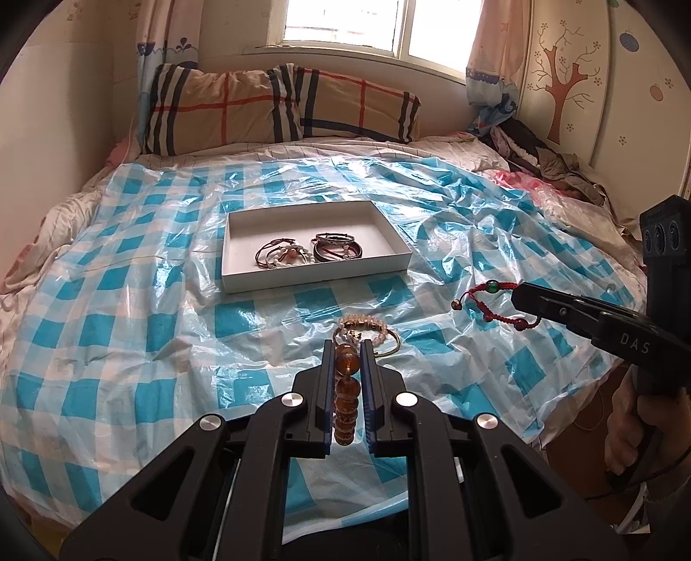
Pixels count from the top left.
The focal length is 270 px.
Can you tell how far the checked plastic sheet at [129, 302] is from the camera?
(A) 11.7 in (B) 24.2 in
(A)

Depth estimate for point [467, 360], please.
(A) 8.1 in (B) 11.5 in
(B)

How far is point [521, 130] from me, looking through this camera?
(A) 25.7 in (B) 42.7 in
(B)

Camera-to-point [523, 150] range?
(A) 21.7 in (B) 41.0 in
(B)

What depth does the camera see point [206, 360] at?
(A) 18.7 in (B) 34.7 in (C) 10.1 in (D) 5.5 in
(C)

